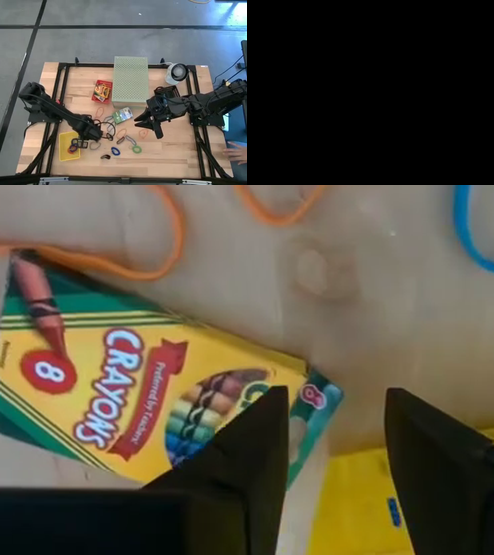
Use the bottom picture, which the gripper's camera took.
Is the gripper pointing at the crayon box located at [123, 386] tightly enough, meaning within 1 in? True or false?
false

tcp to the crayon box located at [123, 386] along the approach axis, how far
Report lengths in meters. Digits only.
0.033

